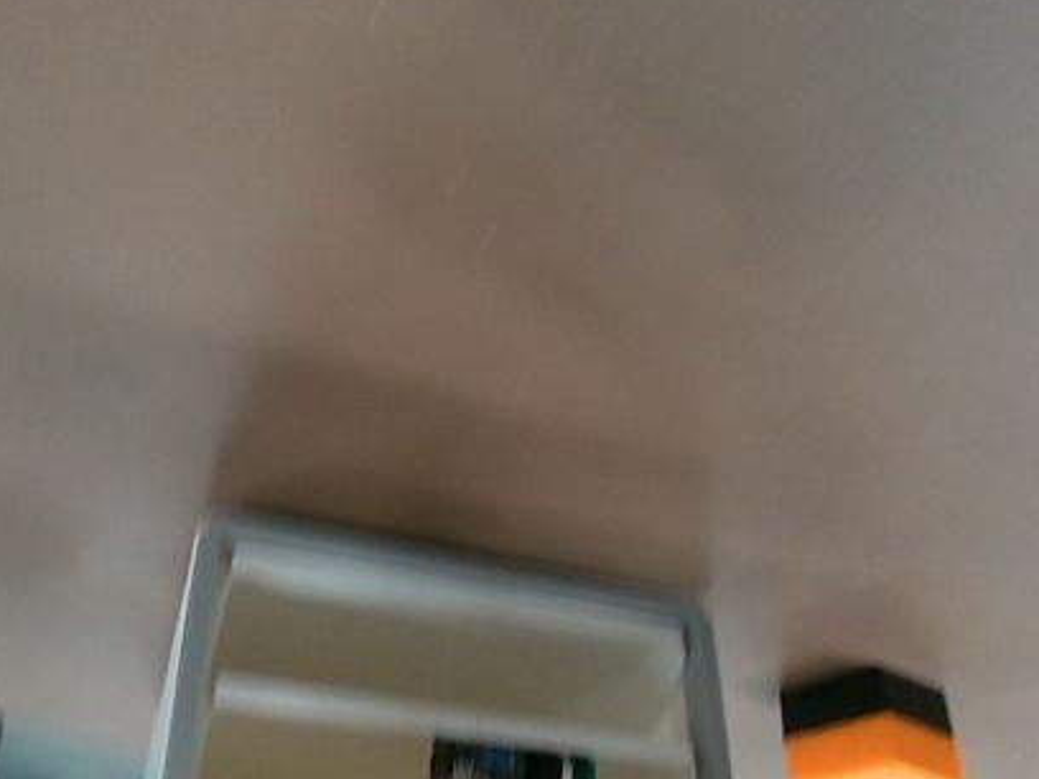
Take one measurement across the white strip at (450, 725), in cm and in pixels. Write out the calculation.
Physical span ~ 24.4 cm
Edge pixels: (218, 690), (691, 762)
Span in pixels = sqrt((691 - 218)**2 + (762 - 690)**2) = 478 px
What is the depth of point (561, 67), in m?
0.270
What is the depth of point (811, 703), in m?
0.634
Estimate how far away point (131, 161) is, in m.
0.310
